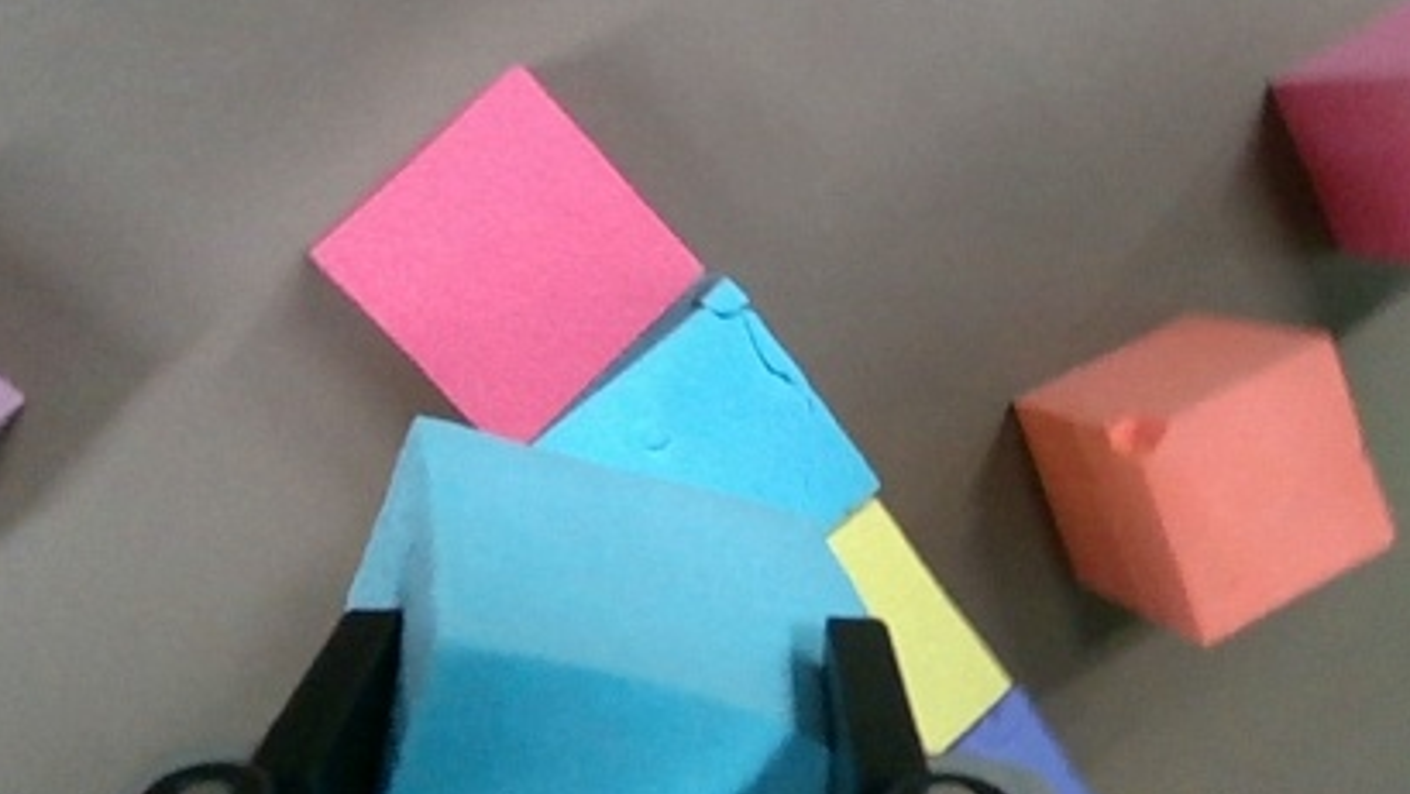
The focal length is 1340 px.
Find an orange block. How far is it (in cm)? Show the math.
Location: (1208, 476)
Edge pixels: (1065, 535), (1354, 415)
Span in pixels = sqrt((1354 - 1065)^2 + (535 - 415)^2) = 313 px
Physical span ≈ 8.3 cm
Depth = focal length * physical span / span in pixels = 1340 * 8.3 / 313 = 35.5 cm
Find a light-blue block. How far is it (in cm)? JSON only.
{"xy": [710, 407], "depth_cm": 29.1}
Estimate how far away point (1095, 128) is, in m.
0.383
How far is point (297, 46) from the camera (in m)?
0.324
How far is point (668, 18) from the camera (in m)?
0.349
